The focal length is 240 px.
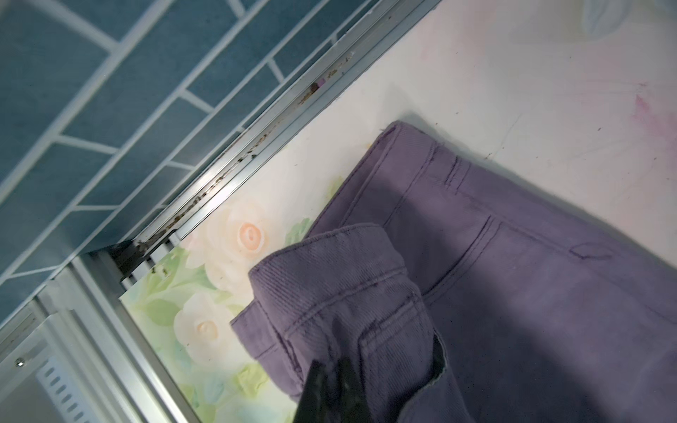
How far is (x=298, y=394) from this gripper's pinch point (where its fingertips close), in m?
0.051

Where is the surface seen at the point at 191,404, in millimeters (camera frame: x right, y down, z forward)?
(-140, 170, 235)

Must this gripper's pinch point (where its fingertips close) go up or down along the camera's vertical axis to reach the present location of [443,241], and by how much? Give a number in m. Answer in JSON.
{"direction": "up", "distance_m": 0.036}

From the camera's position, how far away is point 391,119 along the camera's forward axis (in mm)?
191

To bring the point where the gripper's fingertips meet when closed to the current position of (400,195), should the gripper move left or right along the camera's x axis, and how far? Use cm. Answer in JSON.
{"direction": "right", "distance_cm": 5.3}

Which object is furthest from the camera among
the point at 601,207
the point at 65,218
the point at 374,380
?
the point at 65,218

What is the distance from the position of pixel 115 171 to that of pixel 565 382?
0.380 meters

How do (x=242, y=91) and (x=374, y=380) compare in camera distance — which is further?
(x=242, y=91)

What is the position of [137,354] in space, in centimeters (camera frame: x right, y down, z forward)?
(-19.9, 12.6, 24.1)

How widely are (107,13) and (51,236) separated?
192mm

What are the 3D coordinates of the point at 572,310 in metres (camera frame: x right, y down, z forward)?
(0.179, 0.061, 0.176)

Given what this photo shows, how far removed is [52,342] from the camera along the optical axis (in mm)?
253

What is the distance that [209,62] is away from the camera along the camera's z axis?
0.539ft

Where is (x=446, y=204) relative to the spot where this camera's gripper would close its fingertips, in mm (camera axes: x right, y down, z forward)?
(89, -63, 89)

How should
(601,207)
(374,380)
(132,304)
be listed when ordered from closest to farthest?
1. (374,380)
2. (601,207)
3. (132,304)

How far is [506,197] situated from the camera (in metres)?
0.175

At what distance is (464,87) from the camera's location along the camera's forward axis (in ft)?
0.597

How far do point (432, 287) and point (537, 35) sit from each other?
190 millimetres

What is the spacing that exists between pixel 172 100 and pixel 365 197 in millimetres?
157

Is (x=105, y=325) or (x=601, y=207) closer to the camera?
(x=601, y=207)

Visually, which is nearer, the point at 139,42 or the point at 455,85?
the point at 139,42

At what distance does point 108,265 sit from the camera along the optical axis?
26.2 centimetres

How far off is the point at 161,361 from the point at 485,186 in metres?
0.331

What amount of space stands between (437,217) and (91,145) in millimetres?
249

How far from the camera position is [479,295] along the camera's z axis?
0.608 ft

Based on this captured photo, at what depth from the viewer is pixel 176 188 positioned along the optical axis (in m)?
0.265

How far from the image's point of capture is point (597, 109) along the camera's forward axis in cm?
17.0
